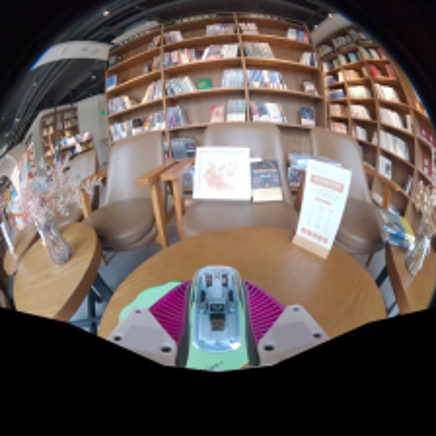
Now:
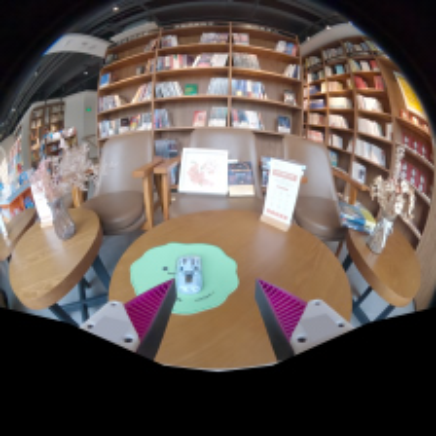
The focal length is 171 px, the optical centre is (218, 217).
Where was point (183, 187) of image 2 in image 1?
[199, 193]
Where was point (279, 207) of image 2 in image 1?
[318, 226]
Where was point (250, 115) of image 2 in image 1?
[270, 108]
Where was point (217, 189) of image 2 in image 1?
[238, 194]
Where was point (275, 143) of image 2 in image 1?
[300, 136]
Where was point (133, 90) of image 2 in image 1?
[143, 89]
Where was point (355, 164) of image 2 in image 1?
[381, 158]
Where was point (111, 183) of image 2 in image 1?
[122, 191]
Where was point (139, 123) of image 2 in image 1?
[152, 123]
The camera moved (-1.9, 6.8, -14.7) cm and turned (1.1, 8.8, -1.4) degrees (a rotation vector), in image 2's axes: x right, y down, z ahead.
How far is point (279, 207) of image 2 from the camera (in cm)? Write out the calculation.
In image 1: (318, 226)
Lens distortion: too large to triangulate
Depth by eye ≈ 53.8 cm
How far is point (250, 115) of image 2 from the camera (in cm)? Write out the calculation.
In image 1: (270, 108)
Lens distortion: too large to triangulate
Depth by eye ≈ 166.4 cm
